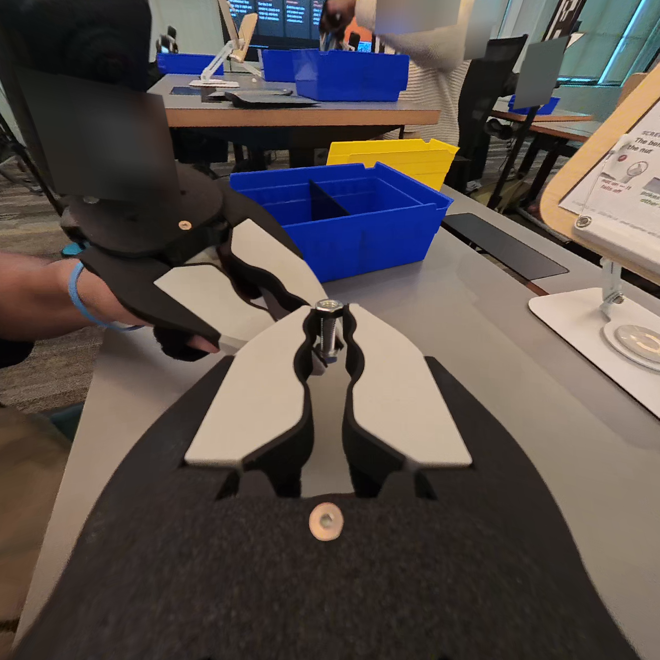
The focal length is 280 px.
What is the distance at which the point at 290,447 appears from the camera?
0.226ft

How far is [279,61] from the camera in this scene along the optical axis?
1217 millimetres

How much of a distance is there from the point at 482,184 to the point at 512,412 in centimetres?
352.9

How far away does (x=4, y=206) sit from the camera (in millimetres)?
2271

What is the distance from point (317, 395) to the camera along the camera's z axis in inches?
10.93

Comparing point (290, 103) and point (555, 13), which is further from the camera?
point (555, 13)

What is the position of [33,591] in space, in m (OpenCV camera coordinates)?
(-0.182, 0.161, 0.170)

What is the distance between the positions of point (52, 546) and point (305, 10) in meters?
4.273

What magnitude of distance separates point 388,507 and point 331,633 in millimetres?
19

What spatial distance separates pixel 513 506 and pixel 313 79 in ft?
3.268

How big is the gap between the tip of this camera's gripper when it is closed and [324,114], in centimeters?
72.0

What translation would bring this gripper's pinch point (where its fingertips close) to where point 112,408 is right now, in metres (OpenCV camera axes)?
(-0.202, 0.083, 0.115)

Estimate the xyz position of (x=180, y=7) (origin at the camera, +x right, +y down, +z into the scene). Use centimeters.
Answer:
(-168.6, -364.5, 313.2)

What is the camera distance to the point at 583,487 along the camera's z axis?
0.225 m

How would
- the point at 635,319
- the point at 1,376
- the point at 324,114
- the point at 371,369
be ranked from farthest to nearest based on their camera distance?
the point at 1,376, the point at 324,114, the point at 635,319, the point at 371,369

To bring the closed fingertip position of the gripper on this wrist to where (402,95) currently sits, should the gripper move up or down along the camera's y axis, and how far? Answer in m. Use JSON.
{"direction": "up", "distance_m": 0.809}

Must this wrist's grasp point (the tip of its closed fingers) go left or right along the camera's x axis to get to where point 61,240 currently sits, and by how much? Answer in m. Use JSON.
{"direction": "left", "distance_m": 1.831}

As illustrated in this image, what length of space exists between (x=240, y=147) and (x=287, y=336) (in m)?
2.940

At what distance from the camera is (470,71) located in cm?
128.6

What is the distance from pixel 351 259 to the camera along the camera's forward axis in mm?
402

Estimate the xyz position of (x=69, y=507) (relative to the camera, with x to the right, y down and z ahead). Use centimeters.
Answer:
(-19.0, 12.9, 20.2)

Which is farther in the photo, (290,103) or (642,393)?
(290,103)

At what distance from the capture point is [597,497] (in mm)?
221

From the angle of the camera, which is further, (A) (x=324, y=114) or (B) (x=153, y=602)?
(A) (x=324, y=114)

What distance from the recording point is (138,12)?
9.2 centimetres

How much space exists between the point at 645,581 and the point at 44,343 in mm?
1852

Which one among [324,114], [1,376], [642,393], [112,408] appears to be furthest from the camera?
[1,376]
